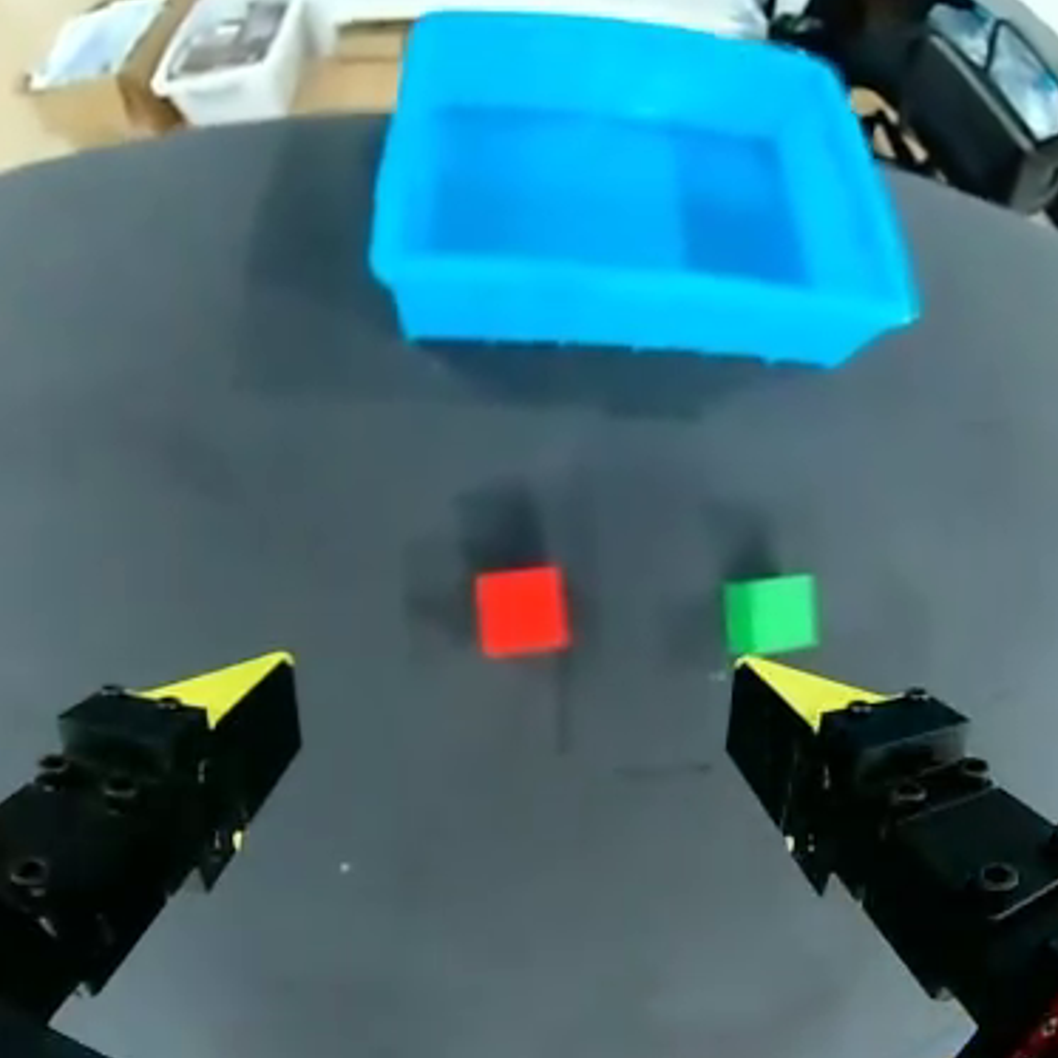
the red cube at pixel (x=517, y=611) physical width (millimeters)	34
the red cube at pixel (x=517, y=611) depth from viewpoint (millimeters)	217
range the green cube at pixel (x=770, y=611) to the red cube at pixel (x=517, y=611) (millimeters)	103
